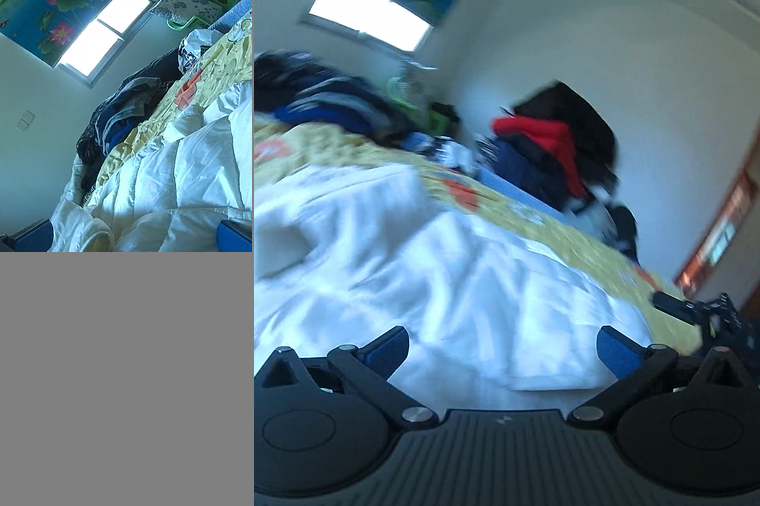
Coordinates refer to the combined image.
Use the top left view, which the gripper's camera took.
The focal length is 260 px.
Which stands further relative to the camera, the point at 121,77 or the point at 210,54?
the point at 121,77

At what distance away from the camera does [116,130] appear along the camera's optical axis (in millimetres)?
793

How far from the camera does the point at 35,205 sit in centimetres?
212.2

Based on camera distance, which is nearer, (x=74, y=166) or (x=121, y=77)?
(x=74, y=166)

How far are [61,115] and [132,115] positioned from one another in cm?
155.6

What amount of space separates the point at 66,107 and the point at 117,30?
0.858 meters

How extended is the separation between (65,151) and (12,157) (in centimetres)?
49.6

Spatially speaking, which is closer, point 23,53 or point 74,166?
point 74,166

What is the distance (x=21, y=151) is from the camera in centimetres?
213.3

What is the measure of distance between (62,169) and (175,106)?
1.818m

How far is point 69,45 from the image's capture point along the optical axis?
86.83 inches

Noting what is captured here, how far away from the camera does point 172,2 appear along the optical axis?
195.5 cm

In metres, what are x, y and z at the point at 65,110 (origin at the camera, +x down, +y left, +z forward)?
(-0.145, 0.531, 2.194)

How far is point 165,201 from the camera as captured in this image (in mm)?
165

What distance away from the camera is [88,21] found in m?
2.228

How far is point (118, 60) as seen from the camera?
2254 mm

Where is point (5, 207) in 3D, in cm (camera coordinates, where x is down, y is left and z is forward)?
(71.1, 112.1, 208.7)
